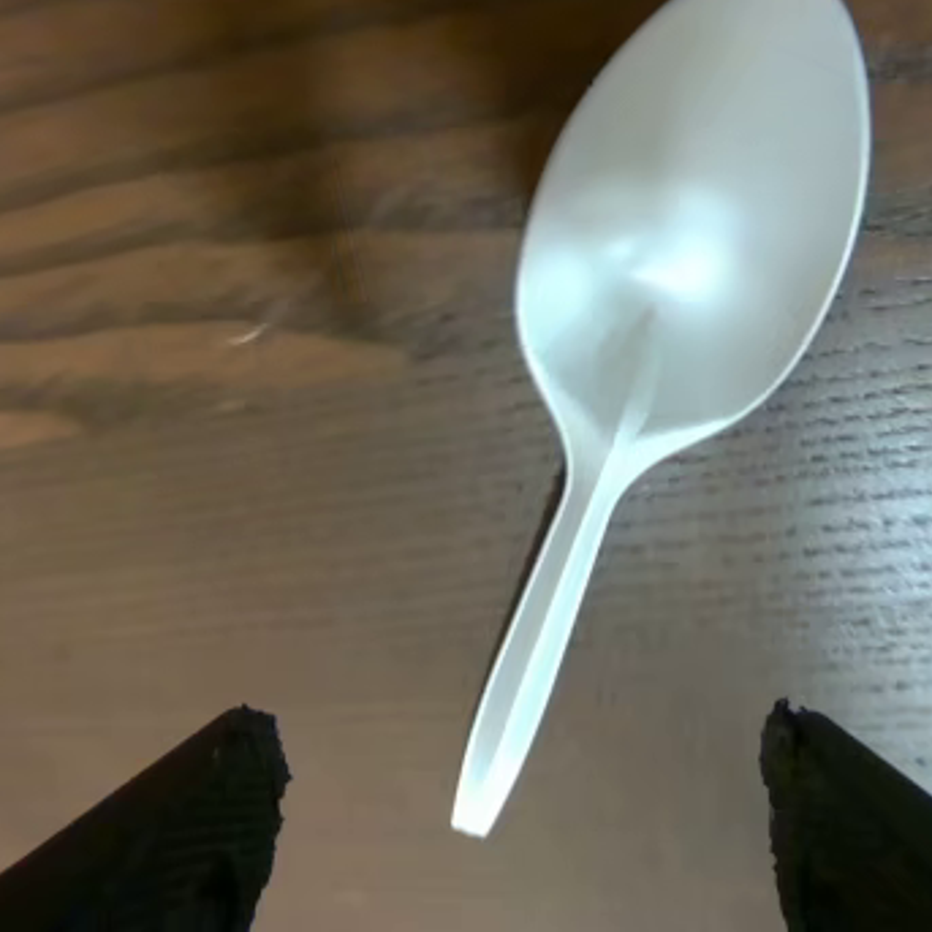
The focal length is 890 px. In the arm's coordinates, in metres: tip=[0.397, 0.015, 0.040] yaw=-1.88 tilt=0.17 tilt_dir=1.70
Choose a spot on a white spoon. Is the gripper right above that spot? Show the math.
White spoon: at (696, 210)
Going straight down, the gripper lands at: (552, 510)
Error right in the image ≈ 0.015 m
Error up in the image ≈ 0.050 m
Image right, in the arm's axes = (cos(yaw), sin(yaw)) = (cos(-1.88), sin(-1.88)) = (-0.304, -0.953)
Image up, in the arm's axes = (-sin(yaw), cos(yaw)) = (0.953, -0.304)
Move = error right · image right + error up · image up = 0.015 · (-0.304, -0.953) + 0.050 · (0.953, -0.304) = (0.043, -0.029) m
New position = tip + move = (0.397, 0.015) + (0.043, -0.029) = (0.440, -0.014) m
Distance to move = √(0.043² + (-0.029)²) = 0.052 m
Lined up (within 0.02 m)? 0.052 ≥ 0.02, so no
